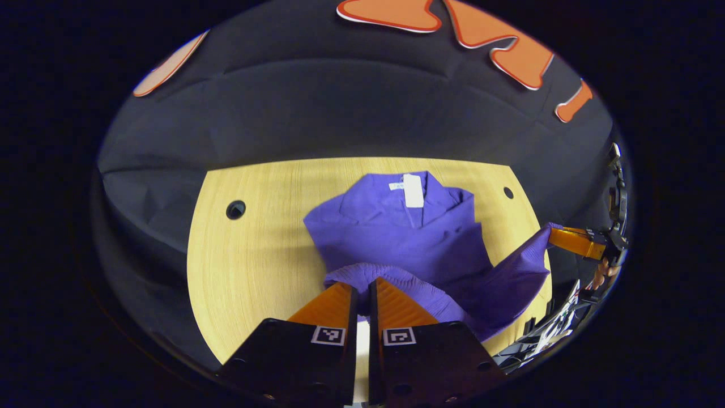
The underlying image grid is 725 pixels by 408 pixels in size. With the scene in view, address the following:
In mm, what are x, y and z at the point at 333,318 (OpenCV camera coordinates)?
(-15, 67, 80)

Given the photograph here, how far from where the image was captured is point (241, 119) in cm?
24.1

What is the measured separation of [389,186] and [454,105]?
0.897ft

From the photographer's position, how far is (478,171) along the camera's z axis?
0.544 meters

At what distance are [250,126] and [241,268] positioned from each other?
0.338 metres

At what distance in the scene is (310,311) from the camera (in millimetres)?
84

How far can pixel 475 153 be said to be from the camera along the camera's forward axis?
495mm

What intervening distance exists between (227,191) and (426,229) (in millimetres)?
531

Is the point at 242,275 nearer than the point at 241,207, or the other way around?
the point at 242,275

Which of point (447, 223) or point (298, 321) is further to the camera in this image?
point (447, 223)

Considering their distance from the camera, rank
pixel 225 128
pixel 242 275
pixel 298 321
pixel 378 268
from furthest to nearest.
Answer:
pixel 242 275 > pixel 225 128 > pixel 378 268 > pixel 298 321

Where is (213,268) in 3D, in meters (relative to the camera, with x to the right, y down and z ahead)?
(-0.354, 0.160, 0.298)

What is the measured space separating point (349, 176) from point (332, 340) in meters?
0.435

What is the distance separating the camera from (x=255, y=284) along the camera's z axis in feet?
0.996

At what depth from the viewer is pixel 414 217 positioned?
418mm

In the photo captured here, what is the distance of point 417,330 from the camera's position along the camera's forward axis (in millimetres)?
63

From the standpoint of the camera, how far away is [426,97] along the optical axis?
10.48 inches

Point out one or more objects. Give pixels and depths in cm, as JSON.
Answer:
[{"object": "worktop", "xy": [255, 266], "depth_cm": 32.3}, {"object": "purple garment", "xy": [408, 238], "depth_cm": 38.7}]
